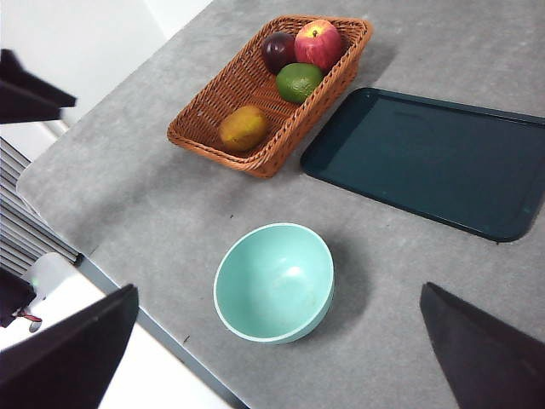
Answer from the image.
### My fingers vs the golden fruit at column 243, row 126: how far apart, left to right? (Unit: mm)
48 mm left

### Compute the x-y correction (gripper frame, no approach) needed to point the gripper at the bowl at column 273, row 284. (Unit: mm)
6 mm left, 160 mm down

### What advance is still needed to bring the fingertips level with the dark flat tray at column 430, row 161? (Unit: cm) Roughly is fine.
33 cm

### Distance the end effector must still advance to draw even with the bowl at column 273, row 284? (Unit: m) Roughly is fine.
0.25 m

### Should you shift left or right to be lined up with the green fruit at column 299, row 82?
right

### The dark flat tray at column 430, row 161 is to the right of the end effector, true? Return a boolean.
true

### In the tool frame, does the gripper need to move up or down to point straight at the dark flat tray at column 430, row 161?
down

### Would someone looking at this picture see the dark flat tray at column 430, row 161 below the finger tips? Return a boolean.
false

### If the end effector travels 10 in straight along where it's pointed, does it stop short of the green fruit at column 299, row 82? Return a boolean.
true

